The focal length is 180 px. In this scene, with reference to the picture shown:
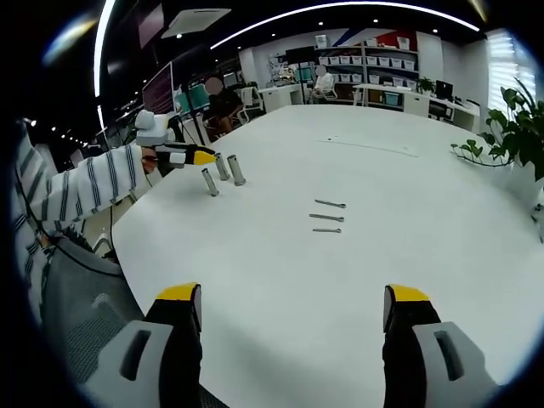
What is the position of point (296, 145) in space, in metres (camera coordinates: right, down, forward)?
(0.035, -0.177, 0.487)

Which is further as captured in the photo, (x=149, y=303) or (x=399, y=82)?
(x=399, y=82)

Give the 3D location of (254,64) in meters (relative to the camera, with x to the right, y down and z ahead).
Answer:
(-0.933, -4.625, 4.360)

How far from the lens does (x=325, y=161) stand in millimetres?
390

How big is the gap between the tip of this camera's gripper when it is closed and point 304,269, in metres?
0.084

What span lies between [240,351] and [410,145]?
0.591m

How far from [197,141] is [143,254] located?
1.979 metres

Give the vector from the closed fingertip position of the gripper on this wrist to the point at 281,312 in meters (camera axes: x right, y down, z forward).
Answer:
(-0.006, 0.049, 0.045)

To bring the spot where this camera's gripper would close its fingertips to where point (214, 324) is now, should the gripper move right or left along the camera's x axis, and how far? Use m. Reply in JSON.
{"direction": "left", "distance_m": 0.083}

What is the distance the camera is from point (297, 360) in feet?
0.414

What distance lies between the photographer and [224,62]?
4.231 meters

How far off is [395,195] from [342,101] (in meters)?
4.946

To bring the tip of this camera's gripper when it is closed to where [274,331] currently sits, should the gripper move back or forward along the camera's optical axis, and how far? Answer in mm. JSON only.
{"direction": "forward", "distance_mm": 29}

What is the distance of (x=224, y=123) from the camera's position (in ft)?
6.755

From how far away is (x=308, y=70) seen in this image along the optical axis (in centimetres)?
293.3

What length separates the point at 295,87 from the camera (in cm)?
320.8

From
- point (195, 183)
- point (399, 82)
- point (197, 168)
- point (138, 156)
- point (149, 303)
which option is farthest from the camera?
point (399, 82)

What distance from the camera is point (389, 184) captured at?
29.5cm

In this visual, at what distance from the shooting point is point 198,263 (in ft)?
0.773

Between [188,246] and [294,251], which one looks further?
[188,246]

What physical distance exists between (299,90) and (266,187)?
3901 mm

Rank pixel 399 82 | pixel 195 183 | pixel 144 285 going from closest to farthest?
pixel 144 285 < pixel 195 183 < pixel 399 82

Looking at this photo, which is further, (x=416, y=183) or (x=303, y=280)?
(x=416, y=183)

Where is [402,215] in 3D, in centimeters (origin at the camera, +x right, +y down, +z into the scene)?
(18.3, 1.1, 23.5)

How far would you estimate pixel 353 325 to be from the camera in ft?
0.470

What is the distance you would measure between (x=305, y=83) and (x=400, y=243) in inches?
164.67

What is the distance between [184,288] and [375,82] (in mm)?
5200
